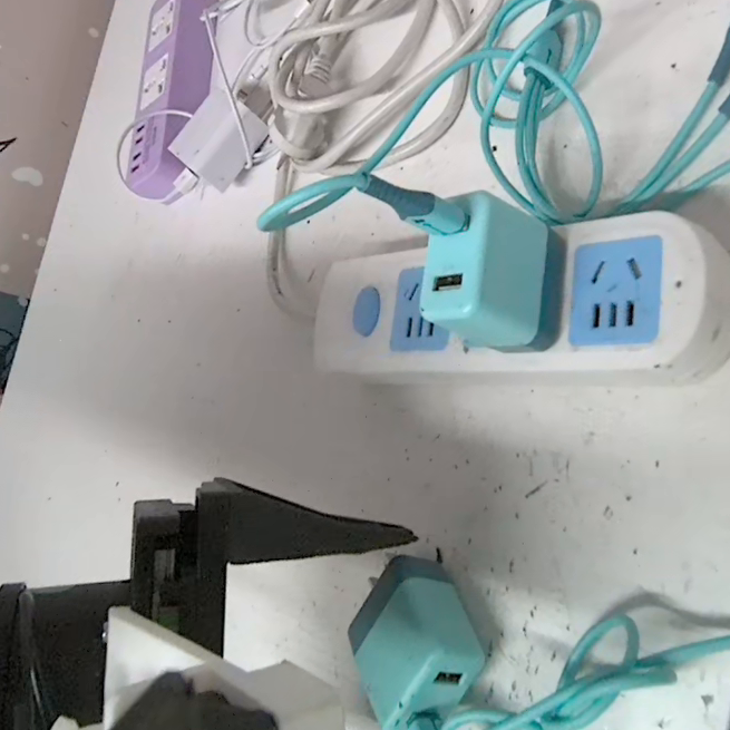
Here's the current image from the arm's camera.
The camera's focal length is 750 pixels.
If someone who confuses left with right were asked to point at the object on the right here, which would they point at, the plug or the free socket?
Answer: the plug
If the plug is handed over to where the power strip sits, which way does it travel in the image, left or right?
Answer: right
A vertical line starts at the photo's centre and slides sideways. To cross the free socket before reaching a side edge, which way should it slide, right or left?
Answer: right
